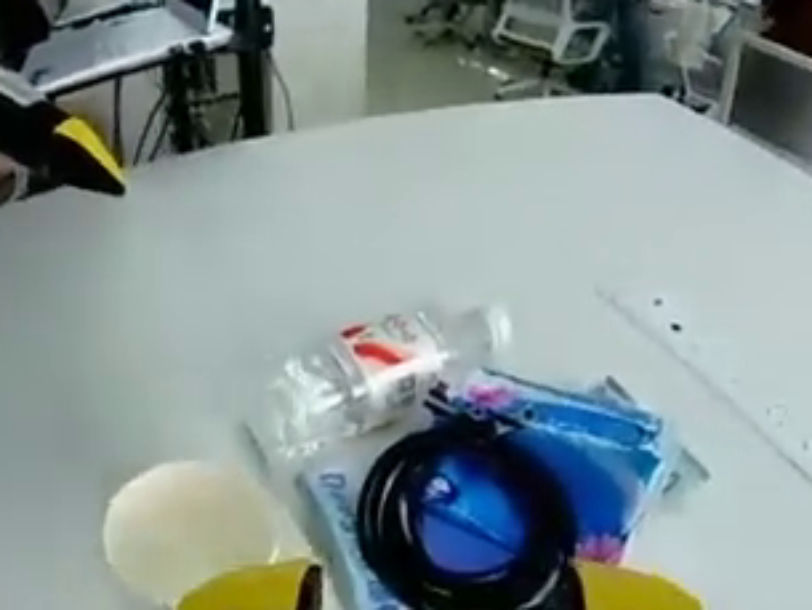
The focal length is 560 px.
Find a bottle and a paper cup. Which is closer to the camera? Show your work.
Bottle: pixel (347, 387), depth ≈ 30.6 cm
Paper cup: pixel (193, 520), depth ≈ 19.9 cm
Compare the depths: 19.9 < 30.6
Closer: paper cup
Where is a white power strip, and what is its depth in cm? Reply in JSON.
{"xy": [658, 318], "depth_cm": 44.2}
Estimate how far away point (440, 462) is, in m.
0.288
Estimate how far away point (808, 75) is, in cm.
104.9
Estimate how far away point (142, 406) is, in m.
0.339
